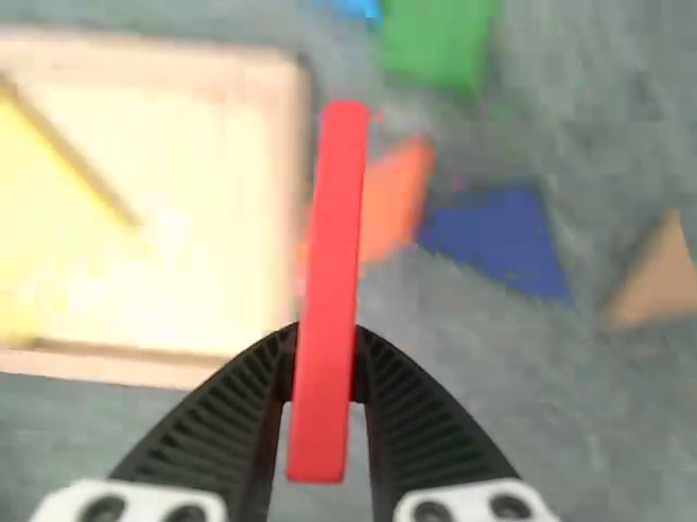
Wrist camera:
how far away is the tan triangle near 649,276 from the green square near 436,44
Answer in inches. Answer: 4.5 inches
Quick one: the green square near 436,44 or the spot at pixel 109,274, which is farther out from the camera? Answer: the spot at pixel 109,274
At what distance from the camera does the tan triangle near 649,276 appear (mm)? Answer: 182 millimetres
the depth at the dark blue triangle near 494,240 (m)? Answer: 0.181 metres
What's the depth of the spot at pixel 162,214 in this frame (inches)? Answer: 7.2 inches
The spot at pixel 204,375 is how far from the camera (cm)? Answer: 19.3 centimetres
